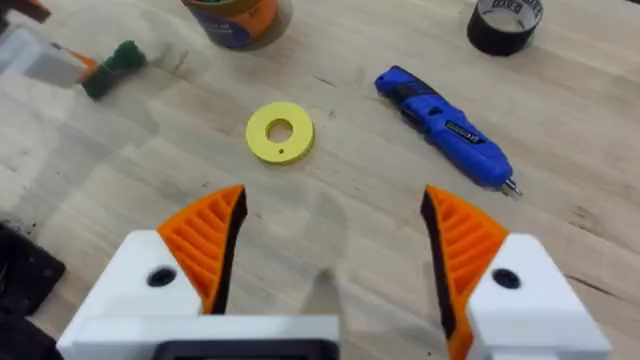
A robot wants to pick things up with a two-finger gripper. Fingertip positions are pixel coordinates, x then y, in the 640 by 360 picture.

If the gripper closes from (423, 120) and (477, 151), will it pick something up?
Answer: No

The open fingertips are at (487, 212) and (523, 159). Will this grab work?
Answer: No

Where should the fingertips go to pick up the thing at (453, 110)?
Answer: [[405, 135], [471, 117]]

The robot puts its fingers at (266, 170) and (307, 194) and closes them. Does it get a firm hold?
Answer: No

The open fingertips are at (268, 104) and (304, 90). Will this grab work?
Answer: No

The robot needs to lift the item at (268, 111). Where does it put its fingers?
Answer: [[281, 135], [318, 120]]

